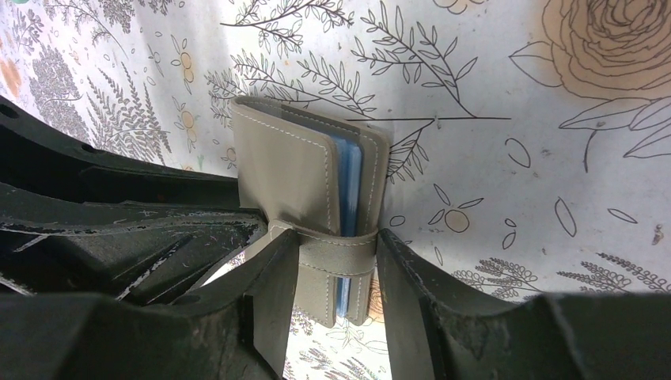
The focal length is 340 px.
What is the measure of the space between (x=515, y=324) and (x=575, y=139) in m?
0.081

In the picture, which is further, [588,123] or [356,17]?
[356,17]

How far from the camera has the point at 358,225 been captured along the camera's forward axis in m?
0.147

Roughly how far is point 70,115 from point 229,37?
0.918 ft

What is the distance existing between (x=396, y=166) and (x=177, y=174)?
0.369 ft

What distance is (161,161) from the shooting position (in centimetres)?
25.8

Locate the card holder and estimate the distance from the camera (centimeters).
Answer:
(289, 170), 14.5 centimeters

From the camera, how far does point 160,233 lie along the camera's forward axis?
0.146 metres

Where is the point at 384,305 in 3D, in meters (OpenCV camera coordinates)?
(0.017, 0.041, 0.125)

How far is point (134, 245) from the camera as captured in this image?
0.471 ft

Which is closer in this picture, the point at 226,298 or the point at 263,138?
the point at 226,298

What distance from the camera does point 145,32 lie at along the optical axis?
209mm

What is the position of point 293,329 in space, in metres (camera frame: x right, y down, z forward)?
(-0.030, 0.091, 0.229)

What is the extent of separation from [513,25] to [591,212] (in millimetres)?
59

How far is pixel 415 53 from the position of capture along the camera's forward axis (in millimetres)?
115

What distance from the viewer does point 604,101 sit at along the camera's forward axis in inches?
3.55

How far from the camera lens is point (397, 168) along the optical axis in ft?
0.446

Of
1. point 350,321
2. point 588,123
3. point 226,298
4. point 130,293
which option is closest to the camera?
point 226,298
